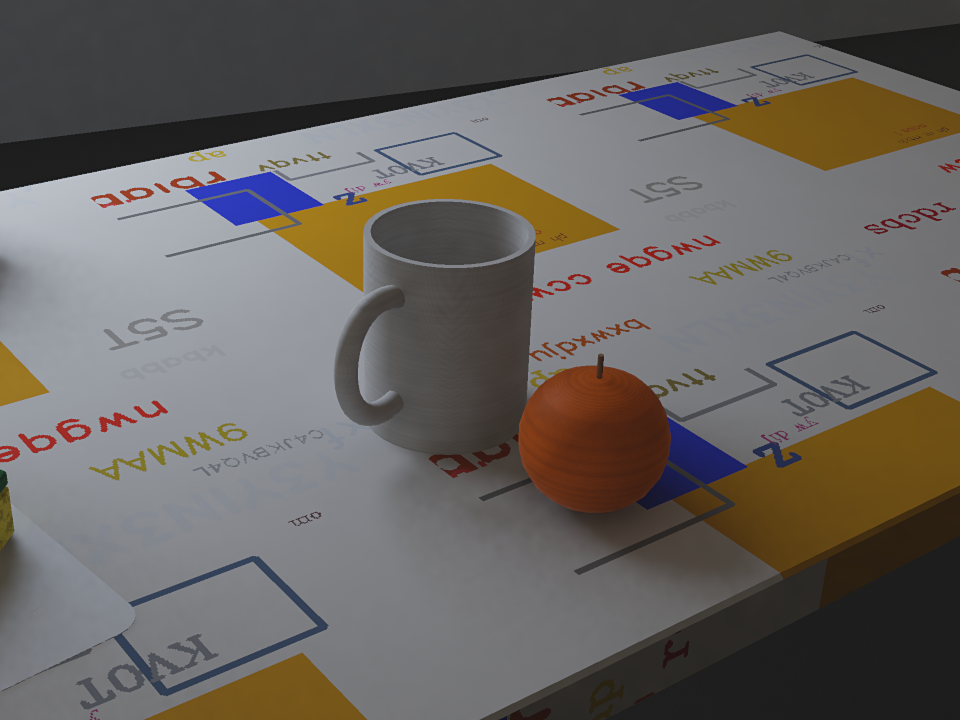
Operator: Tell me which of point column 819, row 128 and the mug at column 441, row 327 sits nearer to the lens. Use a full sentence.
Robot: In this photo, of point column 819, row 128 and the mug at column 441, row 327, the one closer to the camera is the mug at column 441, row 327.
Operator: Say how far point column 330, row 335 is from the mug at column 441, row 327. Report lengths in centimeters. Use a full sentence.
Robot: A string stretched from point column 330, row 335 to the mug at column 441, row 327 would measure 13.8 centimeters.
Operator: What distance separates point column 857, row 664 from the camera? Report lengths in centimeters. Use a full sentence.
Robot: The range from the camera to point column 857, row 664 is 177.0 centimeters.
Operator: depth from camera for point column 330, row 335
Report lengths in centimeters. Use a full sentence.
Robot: Point column 330, row 335 is at a depth of 74.9 centimeters.
